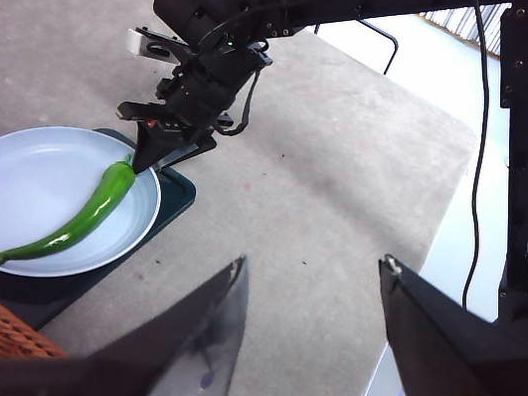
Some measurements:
To centre the long green pepper near (81, 220) in a zoomed-in view, which direction should the view window pan, left or right? left
To get farther from the long green pepper near (81, 220), which way should the gripper slide sideways in the camera's view, left or right? right
